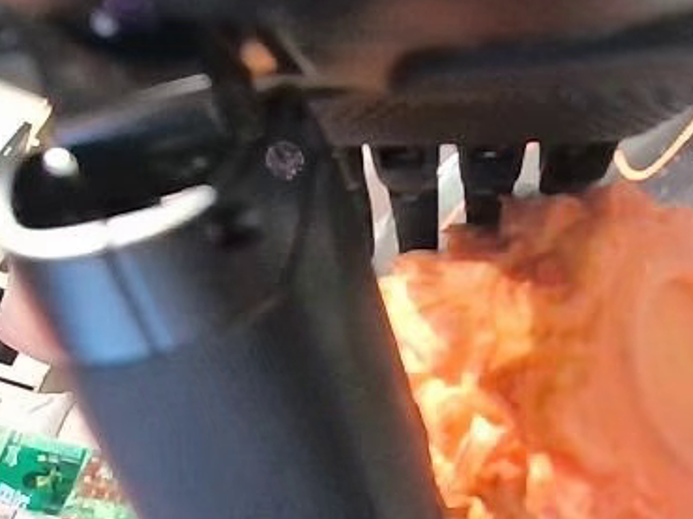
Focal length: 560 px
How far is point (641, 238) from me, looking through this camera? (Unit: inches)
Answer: 3.6 in
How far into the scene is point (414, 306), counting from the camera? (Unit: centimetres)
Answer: 10.3 cm
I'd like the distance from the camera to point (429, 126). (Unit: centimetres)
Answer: 7.6 cm
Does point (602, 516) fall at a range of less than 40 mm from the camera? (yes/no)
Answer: No
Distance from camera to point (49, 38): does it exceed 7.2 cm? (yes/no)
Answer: No
